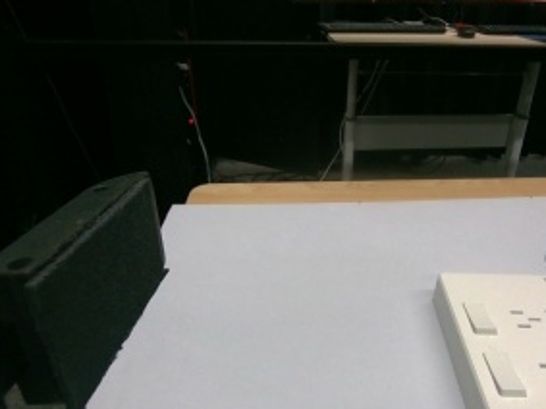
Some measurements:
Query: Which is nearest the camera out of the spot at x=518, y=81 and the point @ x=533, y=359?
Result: The point @ x=533, y=359
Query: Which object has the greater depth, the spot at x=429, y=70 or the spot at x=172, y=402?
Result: The spot at x=429, y=70
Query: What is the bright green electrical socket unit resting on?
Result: It's white, not green, and rests on a pale sheet.
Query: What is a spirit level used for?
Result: It is used to check whether a surface is perfectly horizontal or vertical.
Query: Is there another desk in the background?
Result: Yes, there is another desk at the upper right.
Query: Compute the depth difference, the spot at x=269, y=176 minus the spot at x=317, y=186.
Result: Roughly 168.2 cm
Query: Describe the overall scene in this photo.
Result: A pale sheet covers a table with a light wood edge, and a white electrical socket unit with switches sits on it at the right. A dark, rough-textured block shape juts in from the left. The background is mostly dark, with another desk and some loose cables.
